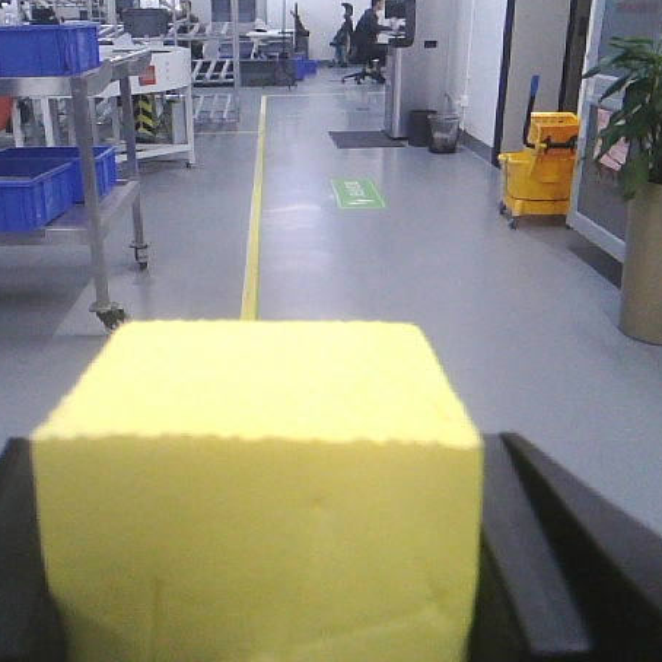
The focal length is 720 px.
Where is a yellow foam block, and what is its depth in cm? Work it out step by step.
Location: (257, 487)
Edges: (37, 492), (480, 492)
Apparent size = 480 - 37 = 443 px
Physical size ≈ 4.9 cm
Distance = focal length × physical size / apparent size = 720 × 4.9 / 443 = 8.0 cm
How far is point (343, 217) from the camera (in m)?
3.820
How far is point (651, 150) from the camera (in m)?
2.313
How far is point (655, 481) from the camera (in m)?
1.723
